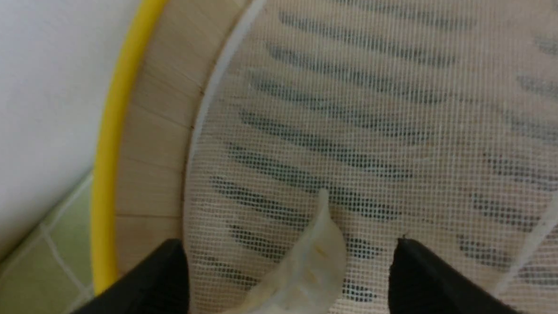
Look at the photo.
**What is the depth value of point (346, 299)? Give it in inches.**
5.3 inches

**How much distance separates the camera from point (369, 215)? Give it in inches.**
5.4 inches

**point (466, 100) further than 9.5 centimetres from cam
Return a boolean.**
true

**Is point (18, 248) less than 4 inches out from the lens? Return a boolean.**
false

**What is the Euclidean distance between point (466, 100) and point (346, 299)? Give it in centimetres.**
7.4 centimetres

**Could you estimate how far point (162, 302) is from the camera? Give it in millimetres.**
96 millimetres

